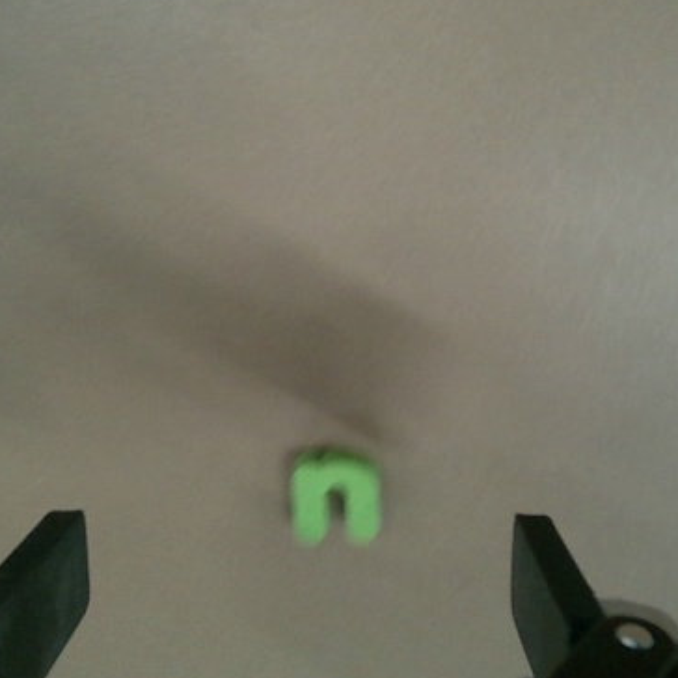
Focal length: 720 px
how far in front of the tool tip is the light green arch-shaped letter @ (328, 474), along the approach
Answer: 1.3 inches
To get my fingers lined up with the light green arch-shaped letter @ (328, 474), which way and how far do I move sideways?
Answer: Right: 0.2 inches
As viewed from the wrist camera, by how much is the light green arch-shaped letter @ (328, 474) above or below the gripper's line?
Answer: Up: 0.3 inches
